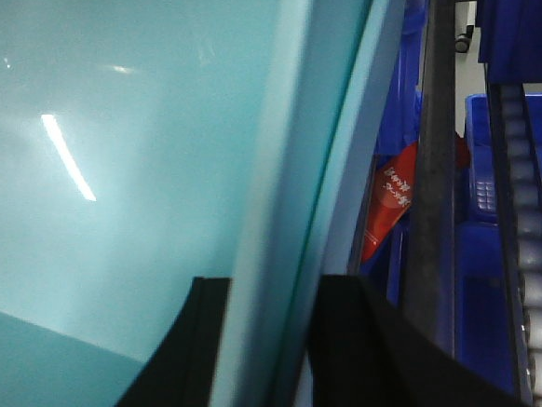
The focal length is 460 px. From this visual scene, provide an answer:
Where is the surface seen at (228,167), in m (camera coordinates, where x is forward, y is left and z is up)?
(0.192, 0.018, 0.015)

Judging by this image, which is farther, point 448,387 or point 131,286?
point 131,286

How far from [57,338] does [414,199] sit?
0.303 metres

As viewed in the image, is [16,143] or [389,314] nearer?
[389,314]

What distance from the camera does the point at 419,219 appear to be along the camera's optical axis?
0.387 metres

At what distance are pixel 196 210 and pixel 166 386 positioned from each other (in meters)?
0.125

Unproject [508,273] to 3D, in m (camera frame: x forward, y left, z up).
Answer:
(0.385, -0.197, -0.058)

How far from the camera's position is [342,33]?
98 mm

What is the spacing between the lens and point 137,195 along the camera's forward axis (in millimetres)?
202

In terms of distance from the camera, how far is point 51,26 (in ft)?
0.685

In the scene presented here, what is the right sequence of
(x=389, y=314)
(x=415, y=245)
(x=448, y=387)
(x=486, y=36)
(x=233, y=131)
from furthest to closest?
(x=486, y=36) → (x=415, y=245) → (x=233, y=131) → (x=389, y=314) → (x=448, y=387)

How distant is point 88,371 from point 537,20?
45.4cm

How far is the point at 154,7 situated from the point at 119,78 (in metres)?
0.034

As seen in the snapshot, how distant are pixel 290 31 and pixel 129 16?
0.148 meters

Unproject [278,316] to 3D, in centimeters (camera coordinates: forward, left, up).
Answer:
(9.0, -0.2, -2.2)

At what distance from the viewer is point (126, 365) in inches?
8.11

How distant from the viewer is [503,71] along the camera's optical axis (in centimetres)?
49.5

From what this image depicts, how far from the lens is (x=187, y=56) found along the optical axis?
0.193 m

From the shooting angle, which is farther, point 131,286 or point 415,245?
point 415,245

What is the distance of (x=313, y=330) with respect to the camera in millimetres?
98

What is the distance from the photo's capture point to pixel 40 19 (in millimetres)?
210

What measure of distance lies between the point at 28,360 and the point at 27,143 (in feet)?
0.318

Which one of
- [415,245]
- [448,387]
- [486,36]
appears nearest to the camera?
[448,387]
